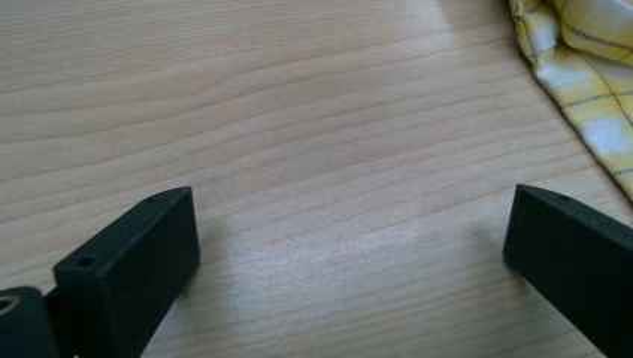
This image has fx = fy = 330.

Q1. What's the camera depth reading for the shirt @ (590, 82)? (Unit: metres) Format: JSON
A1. {"value_m": 0.123}

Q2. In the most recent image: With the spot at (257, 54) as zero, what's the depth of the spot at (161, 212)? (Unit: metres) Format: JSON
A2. {"value_m": -0.065}

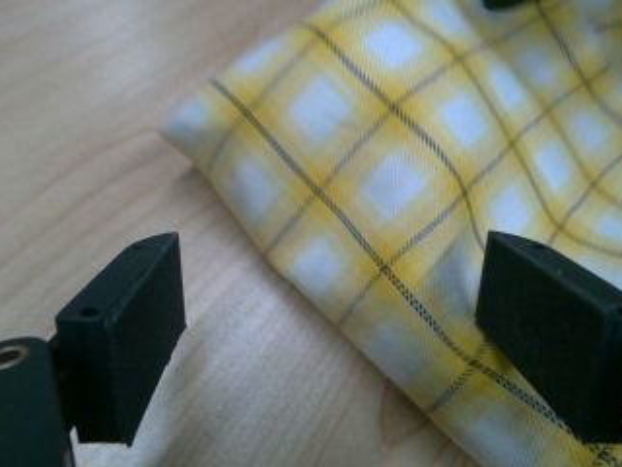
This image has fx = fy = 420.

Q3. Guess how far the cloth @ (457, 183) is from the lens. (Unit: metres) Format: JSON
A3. {"value_m": 0.119}

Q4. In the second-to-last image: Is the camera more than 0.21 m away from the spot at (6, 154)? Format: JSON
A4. {"value": false}

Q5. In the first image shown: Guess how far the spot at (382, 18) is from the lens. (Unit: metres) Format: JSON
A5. {"value_m": 0.144}

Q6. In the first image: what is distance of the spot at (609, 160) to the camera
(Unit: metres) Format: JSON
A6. {"value_m": 0.109}

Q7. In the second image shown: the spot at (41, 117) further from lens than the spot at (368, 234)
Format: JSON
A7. {"value": true}

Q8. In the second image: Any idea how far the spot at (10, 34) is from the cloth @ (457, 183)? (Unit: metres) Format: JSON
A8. {"value_m": 0.188}

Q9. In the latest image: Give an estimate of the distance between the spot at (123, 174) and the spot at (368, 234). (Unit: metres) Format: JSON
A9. {"value_m": 0.088}

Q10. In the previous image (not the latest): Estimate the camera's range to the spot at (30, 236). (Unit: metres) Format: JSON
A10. {"value_m": 0.101}

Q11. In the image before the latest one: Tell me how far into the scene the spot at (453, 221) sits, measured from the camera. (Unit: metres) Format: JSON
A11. {"value_m": 0.102}

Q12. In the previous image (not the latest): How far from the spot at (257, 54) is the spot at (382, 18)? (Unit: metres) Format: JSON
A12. {"value_m": 0.059}

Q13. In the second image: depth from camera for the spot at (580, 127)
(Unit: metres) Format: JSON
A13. {"value_m": 0.159}

